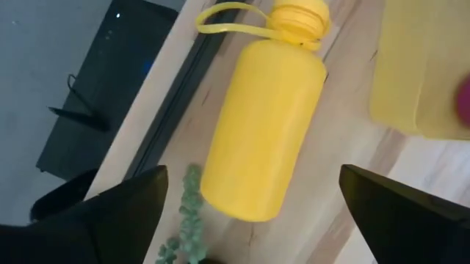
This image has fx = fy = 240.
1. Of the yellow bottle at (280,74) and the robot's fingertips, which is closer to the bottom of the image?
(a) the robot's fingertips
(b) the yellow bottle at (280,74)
(a)
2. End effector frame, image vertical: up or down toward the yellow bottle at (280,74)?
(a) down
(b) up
(b)
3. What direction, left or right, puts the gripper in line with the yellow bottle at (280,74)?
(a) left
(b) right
(b)
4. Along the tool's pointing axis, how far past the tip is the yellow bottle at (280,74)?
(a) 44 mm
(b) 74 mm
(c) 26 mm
(b)
